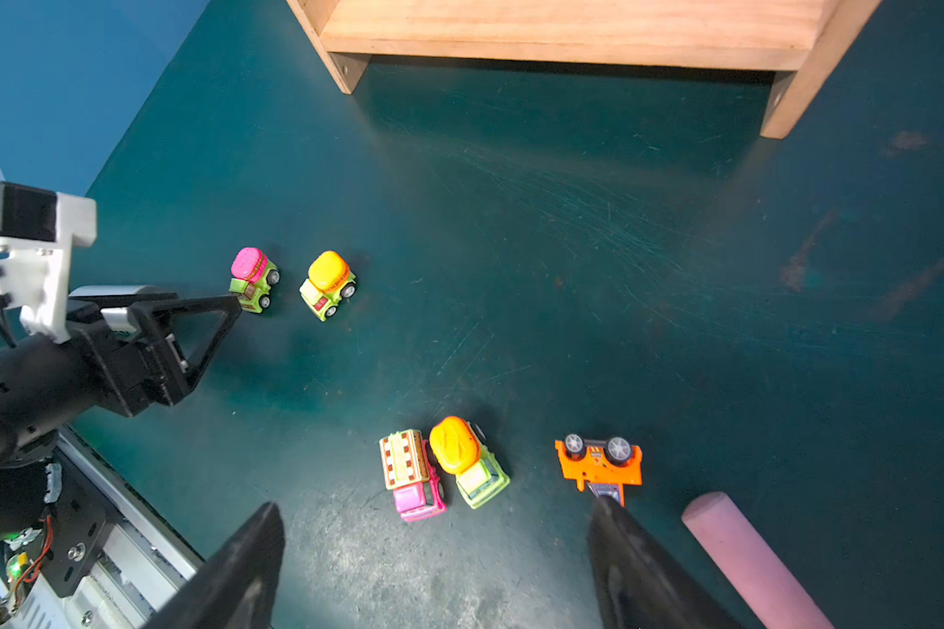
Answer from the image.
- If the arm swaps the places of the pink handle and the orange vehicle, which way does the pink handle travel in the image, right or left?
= left
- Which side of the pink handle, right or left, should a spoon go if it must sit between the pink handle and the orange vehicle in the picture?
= left
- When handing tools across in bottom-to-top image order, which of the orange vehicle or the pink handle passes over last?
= the orange vehicle
